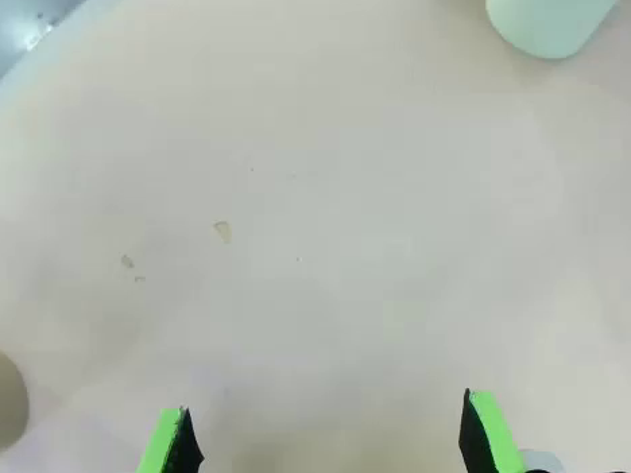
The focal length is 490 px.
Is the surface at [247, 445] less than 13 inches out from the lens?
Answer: Yes
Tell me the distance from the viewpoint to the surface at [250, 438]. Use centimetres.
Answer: ~23.4 centimetres
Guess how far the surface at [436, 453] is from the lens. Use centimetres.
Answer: ~22.1 centimetres
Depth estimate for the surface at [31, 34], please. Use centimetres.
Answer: ~142.7 centimetres
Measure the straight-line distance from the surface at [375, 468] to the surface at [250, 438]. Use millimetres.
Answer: ~66 millimetres
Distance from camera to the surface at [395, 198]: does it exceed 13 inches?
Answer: No
